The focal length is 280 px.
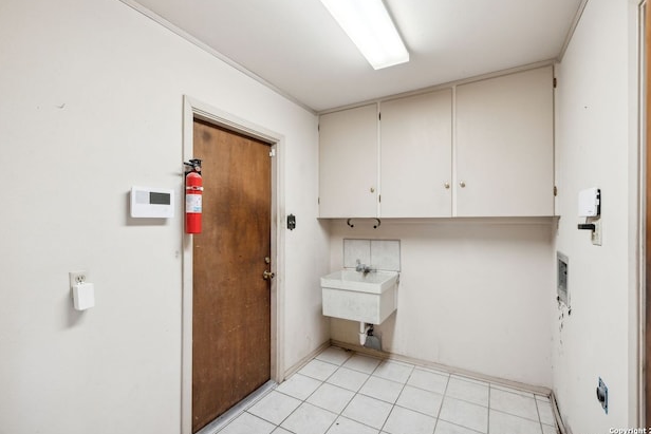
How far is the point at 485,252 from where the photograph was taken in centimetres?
233

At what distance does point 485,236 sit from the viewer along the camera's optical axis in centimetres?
233

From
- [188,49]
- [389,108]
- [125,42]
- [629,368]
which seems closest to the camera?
[629,368]

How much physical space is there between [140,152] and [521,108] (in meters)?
2.43

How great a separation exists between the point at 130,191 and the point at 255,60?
46.5 inches

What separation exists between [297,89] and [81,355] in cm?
216

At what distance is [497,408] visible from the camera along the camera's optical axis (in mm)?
1972

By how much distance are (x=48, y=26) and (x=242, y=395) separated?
7.71ft

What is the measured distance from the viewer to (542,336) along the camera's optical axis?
6.97ft

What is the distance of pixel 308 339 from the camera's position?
2686mm

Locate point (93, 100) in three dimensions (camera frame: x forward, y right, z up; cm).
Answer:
(127, -103, 51)

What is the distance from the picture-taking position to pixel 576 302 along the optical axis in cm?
147

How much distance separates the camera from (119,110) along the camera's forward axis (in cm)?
136

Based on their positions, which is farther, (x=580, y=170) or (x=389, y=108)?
(x=389, y=108)

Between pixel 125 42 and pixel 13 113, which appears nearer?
pixel 13 113

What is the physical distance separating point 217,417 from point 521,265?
8.21 ft

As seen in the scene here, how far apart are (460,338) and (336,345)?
1239 millimetres

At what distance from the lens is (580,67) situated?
141 cm

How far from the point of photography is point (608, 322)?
41.4 inches

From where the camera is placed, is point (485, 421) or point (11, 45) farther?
point (485, 421)

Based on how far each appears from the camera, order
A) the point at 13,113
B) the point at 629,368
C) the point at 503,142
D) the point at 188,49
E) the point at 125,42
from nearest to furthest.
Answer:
the point at 629,368 < the point at 13,113 < the point at 125,42 < the point at 188,49 < the point at 503,142

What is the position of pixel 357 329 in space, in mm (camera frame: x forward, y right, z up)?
(2899, 338, -1171)

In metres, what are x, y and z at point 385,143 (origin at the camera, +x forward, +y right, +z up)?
(2.50, 0.54, 0.66)
